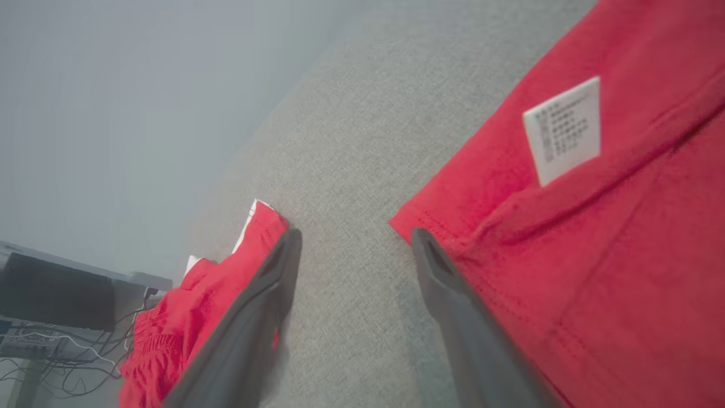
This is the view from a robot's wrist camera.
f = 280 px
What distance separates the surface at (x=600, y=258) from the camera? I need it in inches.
around 4.0 in
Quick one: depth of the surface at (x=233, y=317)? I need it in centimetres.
around 6.6 cm
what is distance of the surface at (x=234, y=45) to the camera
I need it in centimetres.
around 56.0 cm
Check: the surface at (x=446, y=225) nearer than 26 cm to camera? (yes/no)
yes
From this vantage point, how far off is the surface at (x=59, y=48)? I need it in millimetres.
around 439 mm
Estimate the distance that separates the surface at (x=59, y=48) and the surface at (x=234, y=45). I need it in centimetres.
around 28.6 cm
